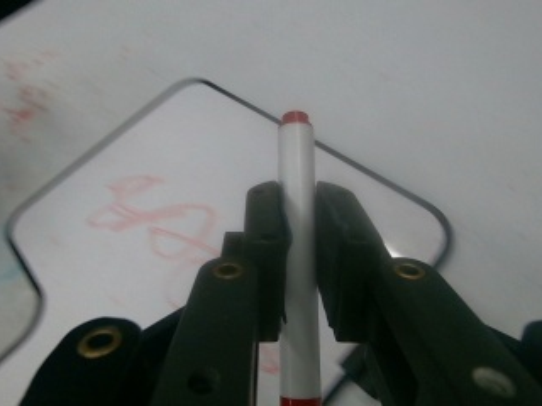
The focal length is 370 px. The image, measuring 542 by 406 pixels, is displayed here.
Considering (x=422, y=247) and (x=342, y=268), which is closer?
(x=342, y=268)

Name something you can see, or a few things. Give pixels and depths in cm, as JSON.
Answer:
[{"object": "marker", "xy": [295, 254], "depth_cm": 9.5}]

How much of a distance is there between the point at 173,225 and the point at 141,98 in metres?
0.12

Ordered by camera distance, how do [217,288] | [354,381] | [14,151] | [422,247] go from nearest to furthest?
[217,288]
[354,381]
[422,247]
[14,151]

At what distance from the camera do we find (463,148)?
188mm

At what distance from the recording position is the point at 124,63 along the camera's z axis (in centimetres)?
29.6

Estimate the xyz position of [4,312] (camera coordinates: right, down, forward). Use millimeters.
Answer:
(-140, 57, 191)

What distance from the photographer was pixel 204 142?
0.23 metres

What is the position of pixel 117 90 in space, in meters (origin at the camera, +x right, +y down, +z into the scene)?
(-0.117, -0.086, 0.278)

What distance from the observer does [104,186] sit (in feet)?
0.73

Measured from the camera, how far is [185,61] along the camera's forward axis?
11.01 inches

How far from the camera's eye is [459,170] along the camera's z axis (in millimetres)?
182

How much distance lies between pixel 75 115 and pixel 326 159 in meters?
0.19

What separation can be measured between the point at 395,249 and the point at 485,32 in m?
0.16

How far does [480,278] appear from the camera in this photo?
0.15 metres

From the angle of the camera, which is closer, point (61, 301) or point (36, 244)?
point (61, 301)

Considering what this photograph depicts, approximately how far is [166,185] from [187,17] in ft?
0.60

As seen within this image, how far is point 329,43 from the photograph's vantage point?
257mm
